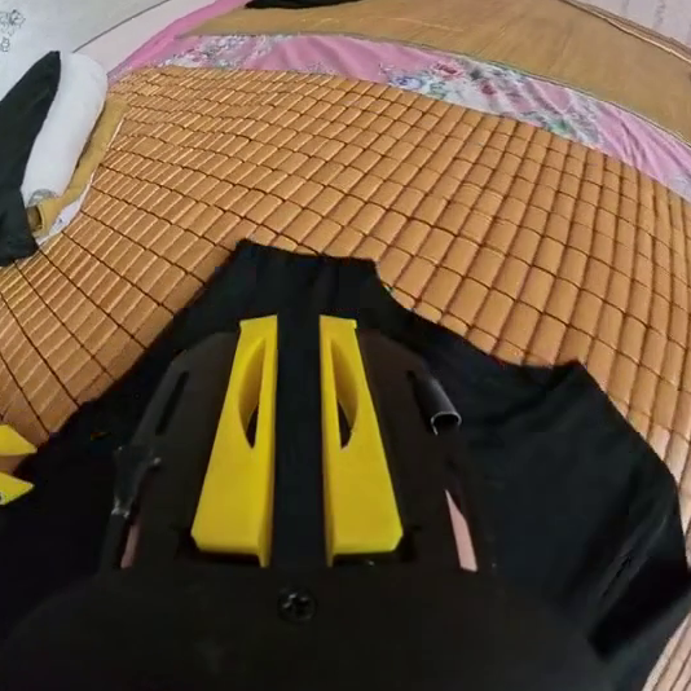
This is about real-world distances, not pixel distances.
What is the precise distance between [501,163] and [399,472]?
44.9 centimetres

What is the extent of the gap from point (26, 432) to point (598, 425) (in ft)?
1.738

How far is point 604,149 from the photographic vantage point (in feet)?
1.329

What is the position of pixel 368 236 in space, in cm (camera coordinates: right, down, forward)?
(2.4, -11.0, 35.7)

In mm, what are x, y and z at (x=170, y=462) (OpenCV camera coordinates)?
(-36, 25, 68)

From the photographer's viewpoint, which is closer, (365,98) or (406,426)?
(406,426)

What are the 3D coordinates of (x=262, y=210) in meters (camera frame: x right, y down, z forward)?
(-0.092, -0.151, 0.380)

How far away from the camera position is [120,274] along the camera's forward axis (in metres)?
0.360

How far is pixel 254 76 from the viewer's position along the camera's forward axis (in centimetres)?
56.3

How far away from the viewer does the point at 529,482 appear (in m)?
0.244

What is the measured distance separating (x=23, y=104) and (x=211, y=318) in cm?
51.5

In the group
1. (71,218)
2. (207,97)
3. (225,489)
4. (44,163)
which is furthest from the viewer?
(207,97)

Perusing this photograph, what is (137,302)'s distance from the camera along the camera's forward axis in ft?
1.120

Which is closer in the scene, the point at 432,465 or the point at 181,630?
the point at 181,630

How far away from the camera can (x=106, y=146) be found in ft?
1.522

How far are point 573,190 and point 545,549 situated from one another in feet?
1.254

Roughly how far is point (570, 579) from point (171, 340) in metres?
0.380

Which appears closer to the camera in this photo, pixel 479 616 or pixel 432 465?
pixel 479 616

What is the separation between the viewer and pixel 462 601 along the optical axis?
4.8 centimetres

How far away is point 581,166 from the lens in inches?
15.36

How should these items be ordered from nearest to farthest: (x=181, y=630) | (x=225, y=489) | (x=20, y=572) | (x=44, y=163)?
(x=181, y=630) < (x=225, y=489) < (x=20, y=572) < (x=44, y=163)

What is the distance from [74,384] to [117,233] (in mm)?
208

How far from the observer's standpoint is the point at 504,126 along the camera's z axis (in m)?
0.434
